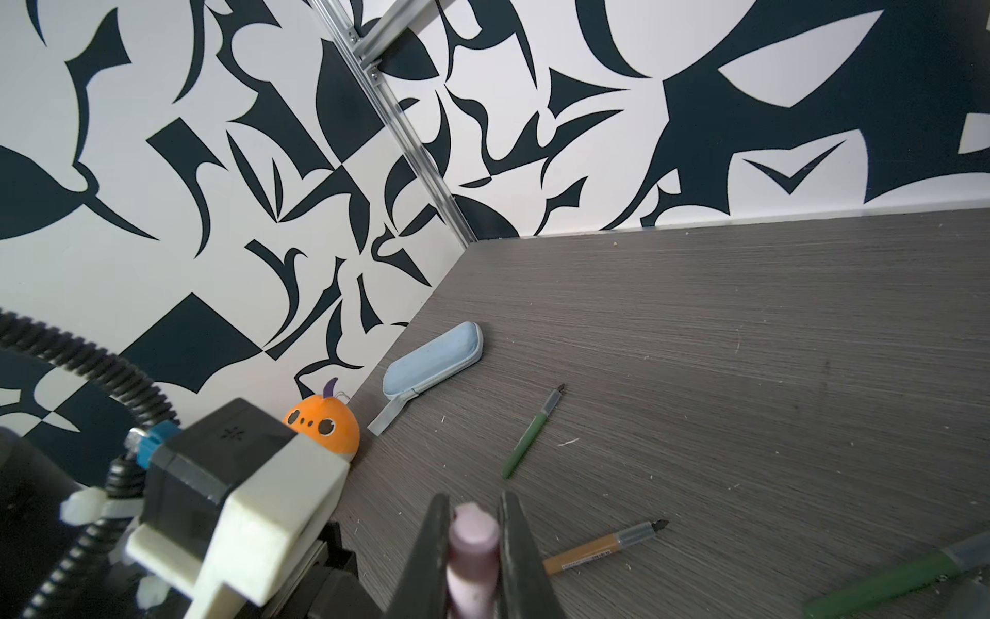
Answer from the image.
The side-to-side move that centers the gripper on the green pen at pixel [541, 418] is 7.1 centimeters right.
Depth-wise, along the approach, the green pen at pixel [541, 418] lies in front of the fingers by 24.4 centimeters.
Aiming the tool tip at the orange-brown pen at pixel [637, 534] without moving forward requires 12.9 centimeters right and 18.8 centimeters down.
Moving straight along its axis, the tool tip reaches the level of the orange-brown pen at pixel [637, 534] after 11.5 centimeters.
In this image, the depth of the pink pen at pixel [472, 566] is roughly 7.2 centimeters.
